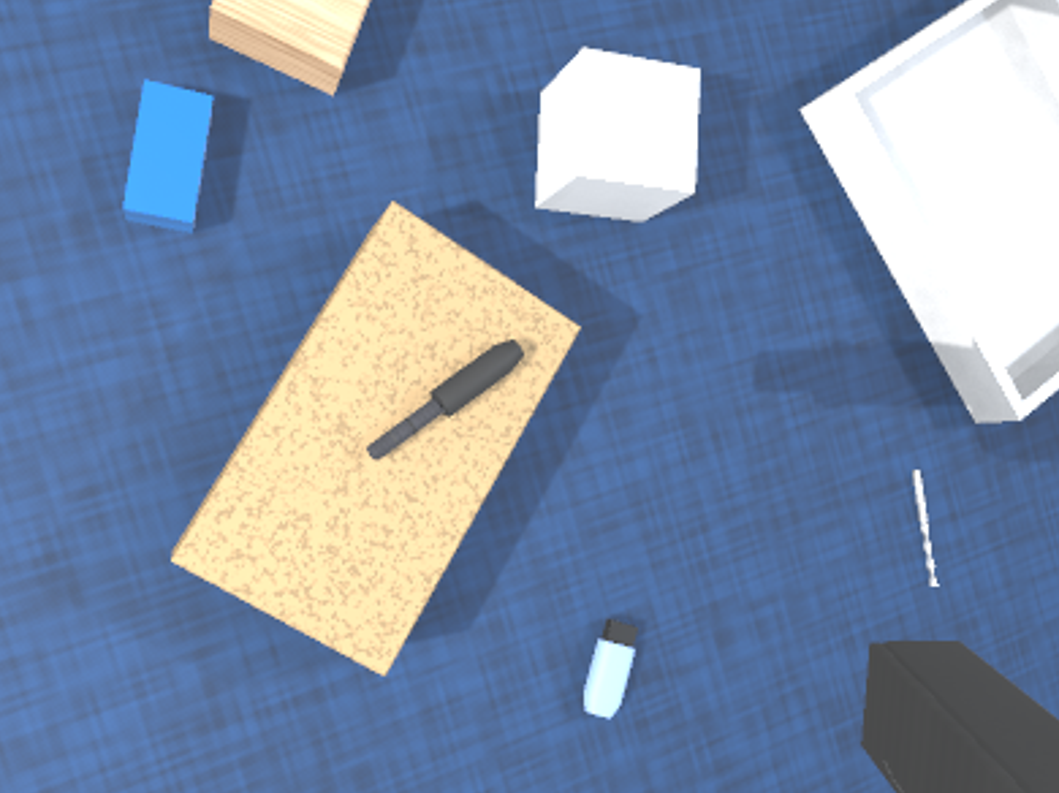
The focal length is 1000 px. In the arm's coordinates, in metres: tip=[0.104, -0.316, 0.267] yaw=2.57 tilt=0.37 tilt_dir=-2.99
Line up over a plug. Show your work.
Plug: at (452, 395)
Going straight down, the gripper lands at: (256, 544)
Offset right in the image ≈ 0.065 m
Offset up in the image ≈ 0.051 m
Image right, in the arm's axes = (cos(yaw), sin(yaw)) = (cos(2.57), sin(2.57)) = (-0.841, 0.541)
Image up, in the arm's axes = (-sin(yaw), cos(yaw)) = (-0.541, -0.841)
Move = offset right × image right + offset up × image up = 0.065 × (-0.841, 0.541) + 0.051 × (-0.541, -0.841) = (-0.082, -0.008) m
New position = tip + move = (0.104, -0.316) + (-0.082, -0.008) = (0.022, -0.324) m
Distance to move = √((-0.082)² + (-0.008)²) = 0.082 m
Lined up to begin with (within 0.02 m)? 0.082 ≥ 0.02, so no
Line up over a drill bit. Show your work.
Drill bit: at (924, 525)
Going straight down, the gripper lands at: (256, 544)
Offset right in the image ≈ 0.307 m
Offset up in the image ≈ -0.002 m
Image right, in the arm's axes = (cos(yaw), sin(yaw)) = (cos(2.57), sin(2.57)) = (-0.841, 0.541)
Image up, in the arm's axes = (-sin(yaw), cos(yaw)) = (-0.541, -0.841)
Move = offset right × image right + offset up × image up = 0.307 × (-0.841, 0.541) + (-0.002) × (-0.541, -0.841) = (-0.257, 0.168) m
New position = tip + move = (0.104, -0.316) + (-0.257, 0.168) = (-0.153, -0.148) m
Distance to move = √((-0.257)² + 0.168²) = 0.307 m
Lined up to begin with (within 0.02 m)? 0.307 ≥ 0.02, so no
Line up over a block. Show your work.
Block: at (166, 156)
Going straight down, the gripper lands at: (256, 544)
Offset right in the image ≈ -0.030 m
Offset up in the image ≈ 0.138 m
Image right, in the arm's axes = (cos(yaw), sin(yaw)) = (cos(2.57), sin(2.57)) = (-0.841, 0.541)
Image up, in the arm's axes = (-sin(yaw), cos(yaw)) = (-0.541, -0.841)
Move = offset right × image right + offset up × image up = -0.030 × (-0.841, 0.541) + 0.138 × (-0.541, -0.841) = (-0.049, -0.132) m
New position = tip + move = (0.104, -0.316) + (-0.049, -0.132) = (0.055, -0.448) m
Distance to move = √((-0.049)² + (-0.132)²) = 0.141 m
Lined up to begin with (within 0.02 m)? 0.141 ≥ 0.02, so no
